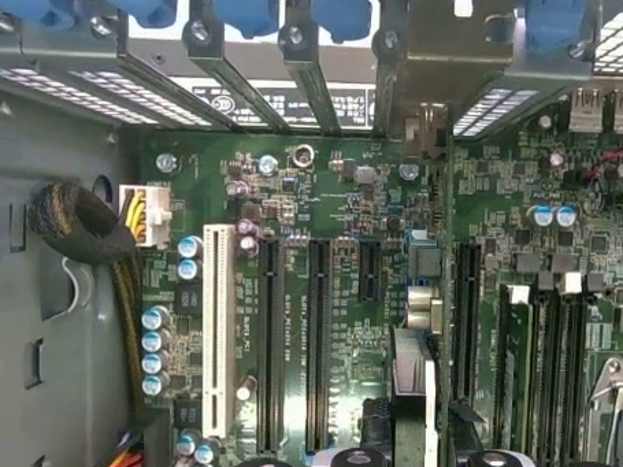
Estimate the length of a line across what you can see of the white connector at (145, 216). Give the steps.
Physical size ≈ 2.3 cm
Endpoints: (145, 185), (145, 247)
Size in the image = 247 - 185 = 62 px
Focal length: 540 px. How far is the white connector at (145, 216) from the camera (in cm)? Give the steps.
Distance from the camera = focal length * physical size / size in the image = 540 * 2.3 / 62 = 20.0 cm
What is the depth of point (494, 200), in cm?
22.8
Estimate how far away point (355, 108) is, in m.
0.18
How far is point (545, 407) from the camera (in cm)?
23.3
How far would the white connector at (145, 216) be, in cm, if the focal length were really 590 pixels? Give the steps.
Distance from the camera = focal length * physical size / size in the image = 590 * 2.3 / 62 = 21.9 cm
